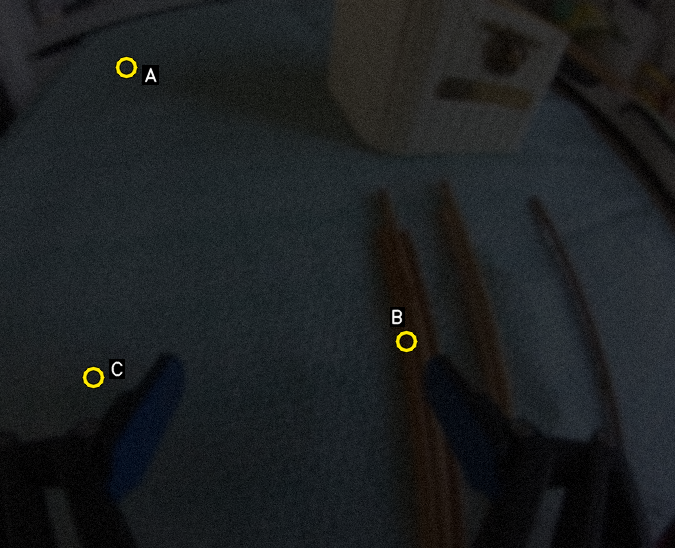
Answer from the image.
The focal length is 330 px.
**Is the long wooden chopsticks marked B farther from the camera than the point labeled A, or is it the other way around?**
point labeled A

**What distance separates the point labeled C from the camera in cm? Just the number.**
12.0

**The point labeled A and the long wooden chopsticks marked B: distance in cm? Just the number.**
42.5

